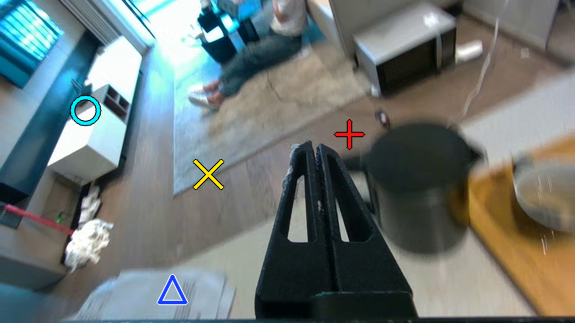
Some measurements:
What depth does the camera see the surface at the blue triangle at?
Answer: about 0.61 metres
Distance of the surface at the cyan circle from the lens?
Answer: about 2.86 metres
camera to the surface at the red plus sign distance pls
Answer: about 1.83 metres
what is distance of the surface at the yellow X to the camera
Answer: about 2.16 metres
